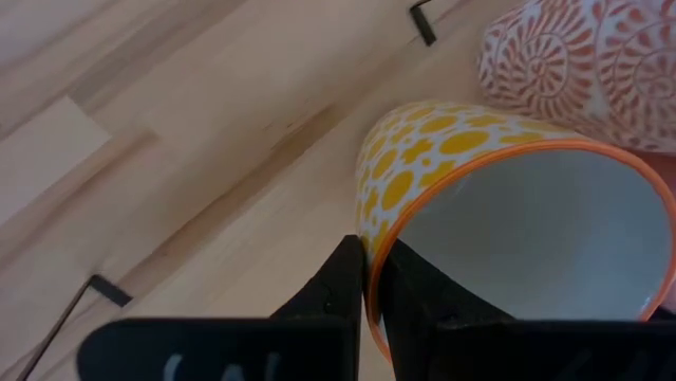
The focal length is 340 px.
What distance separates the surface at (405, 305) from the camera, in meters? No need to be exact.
around 0.07m
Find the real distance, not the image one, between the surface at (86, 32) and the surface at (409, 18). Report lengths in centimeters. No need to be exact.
around 27cm
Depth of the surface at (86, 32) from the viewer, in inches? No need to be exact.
around 10in
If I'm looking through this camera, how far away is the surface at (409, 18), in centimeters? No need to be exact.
around 33cm
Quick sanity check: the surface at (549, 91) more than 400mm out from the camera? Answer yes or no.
no
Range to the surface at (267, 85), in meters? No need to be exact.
around 0.30m
